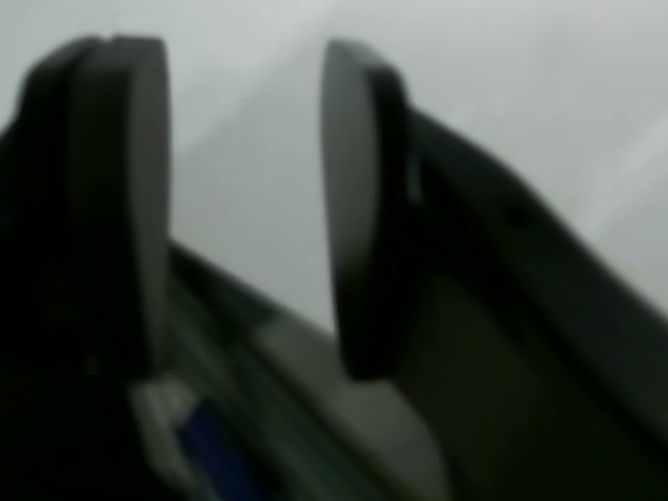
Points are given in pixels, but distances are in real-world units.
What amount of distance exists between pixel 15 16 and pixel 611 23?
0.215 metres

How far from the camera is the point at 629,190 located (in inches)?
14.07

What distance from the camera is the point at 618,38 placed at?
296 millimetres

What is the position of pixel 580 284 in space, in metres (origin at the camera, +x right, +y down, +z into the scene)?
(0.021, 0.003, 0.073)

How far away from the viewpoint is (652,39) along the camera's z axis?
31.1 centimetres

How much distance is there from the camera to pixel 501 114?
0.275 metres

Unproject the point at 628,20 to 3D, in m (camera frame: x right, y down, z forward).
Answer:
(0.107, -0.085, 0.295)

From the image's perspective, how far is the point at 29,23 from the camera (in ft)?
0.526

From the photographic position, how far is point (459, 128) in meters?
0.265

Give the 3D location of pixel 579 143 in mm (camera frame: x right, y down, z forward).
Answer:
(93, -42, 313)

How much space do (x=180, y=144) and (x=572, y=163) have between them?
17.6 centimetres

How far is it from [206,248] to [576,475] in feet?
0.545

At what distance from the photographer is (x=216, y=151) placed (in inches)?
8.20

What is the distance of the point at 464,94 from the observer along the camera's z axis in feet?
0.849

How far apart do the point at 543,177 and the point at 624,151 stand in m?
0.051

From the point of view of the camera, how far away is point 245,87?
204mm
